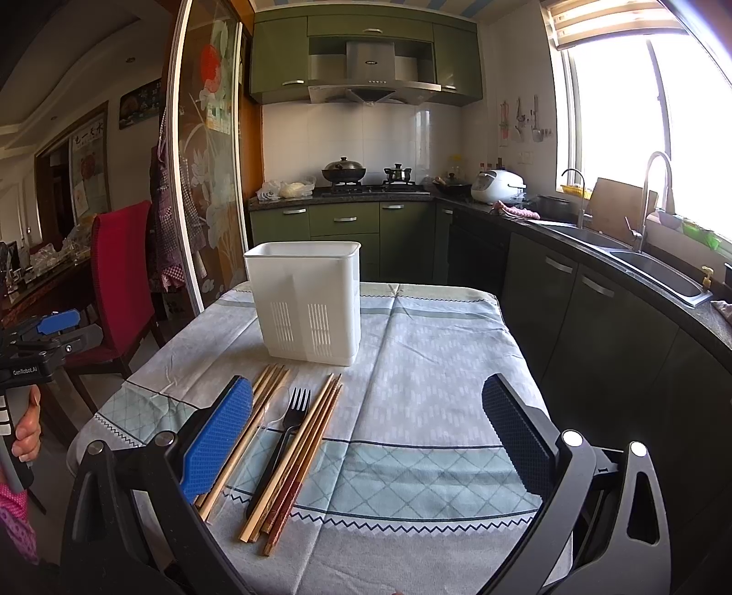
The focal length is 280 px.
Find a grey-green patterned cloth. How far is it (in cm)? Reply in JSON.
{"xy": [435, 366], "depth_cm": 37.4}
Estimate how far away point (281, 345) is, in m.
0.385
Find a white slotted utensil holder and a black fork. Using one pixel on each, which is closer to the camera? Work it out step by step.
White slotted utensil holder: at (309, 300), depth: about 33.8 cm
Black fork: at (286, 430), depth: about 27.7 cm
Depths: 27.7 < 33.8
Answer: black fork
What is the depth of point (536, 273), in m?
0.894
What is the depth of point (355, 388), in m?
0.343
